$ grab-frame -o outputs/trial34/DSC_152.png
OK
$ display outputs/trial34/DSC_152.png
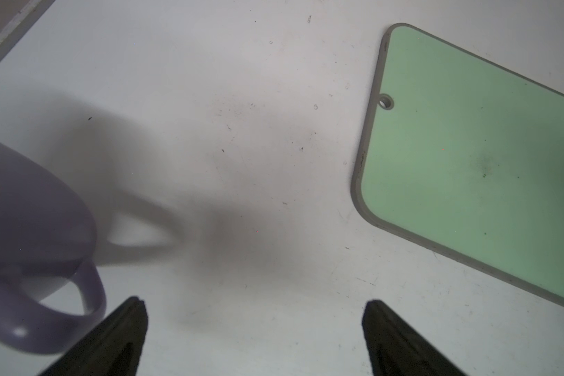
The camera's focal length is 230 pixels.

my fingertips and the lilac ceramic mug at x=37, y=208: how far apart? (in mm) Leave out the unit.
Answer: 106
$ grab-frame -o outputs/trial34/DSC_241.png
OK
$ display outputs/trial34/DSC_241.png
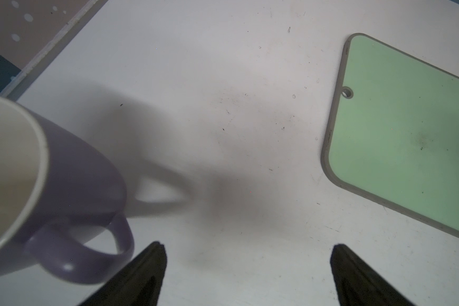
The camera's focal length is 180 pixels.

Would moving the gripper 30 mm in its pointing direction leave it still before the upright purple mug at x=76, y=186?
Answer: No.
